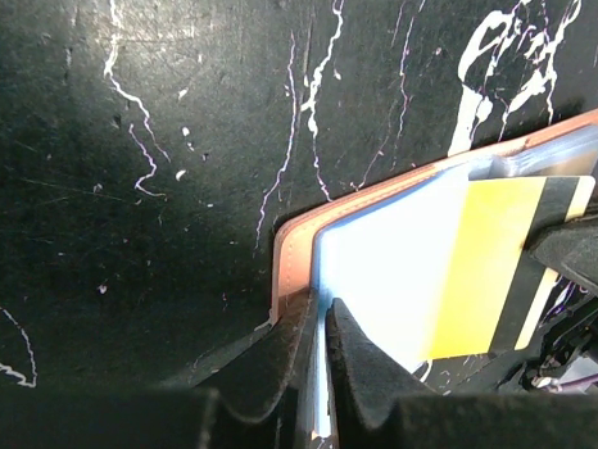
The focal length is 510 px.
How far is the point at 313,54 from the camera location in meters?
0.107

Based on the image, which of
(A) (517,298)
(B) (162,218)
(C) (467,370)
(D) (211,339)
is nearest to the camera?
(B) (162,218)

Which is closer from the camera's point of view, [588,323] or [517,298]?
[517,298]

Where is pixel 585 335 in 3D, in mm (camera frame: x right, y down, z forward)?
(244, 94, 410)

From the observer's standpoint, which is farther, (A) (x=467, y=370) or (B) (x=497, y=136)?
(A) (x=467, y=370)

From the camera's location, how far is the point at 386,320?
0.168 meters

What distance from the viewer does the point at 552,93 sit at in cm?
17.6

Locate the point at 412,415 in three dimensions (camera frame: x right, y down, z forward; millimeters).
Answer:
(8, 13, 33)

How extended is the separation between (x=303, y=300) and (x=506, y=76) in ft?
0.304

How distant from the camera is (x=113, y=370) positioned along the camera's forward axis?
12.0cm

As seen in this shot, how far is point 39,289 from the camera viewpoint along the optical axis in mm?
98

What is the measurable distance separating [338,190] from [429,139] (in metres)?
0.034

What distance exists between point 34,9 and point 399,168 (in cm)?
9.9

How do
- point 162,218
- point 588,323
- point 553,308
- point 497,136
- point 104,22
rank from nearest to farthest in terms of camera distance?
point 104,22 → point 162,218 → point 497,136 → point 553,308 → point 588,323

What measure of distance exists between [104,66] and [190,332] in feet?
0.231

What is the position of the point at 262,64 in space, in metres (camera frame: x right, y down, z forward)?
(-0.007, -0.031, 0.101)

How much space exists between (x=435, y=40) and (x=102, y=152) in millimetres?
84

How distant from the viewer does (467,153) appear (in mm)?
162

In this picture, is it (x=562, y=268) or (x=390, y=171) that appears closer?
(x=390, y=171)

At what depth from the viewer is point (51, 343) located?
10.6 centimetres

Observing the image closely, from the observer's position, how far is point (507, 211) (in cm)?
16.9

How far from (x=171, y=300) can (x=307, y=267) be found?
1.46 inches

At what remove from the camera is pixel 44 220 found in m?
0.091
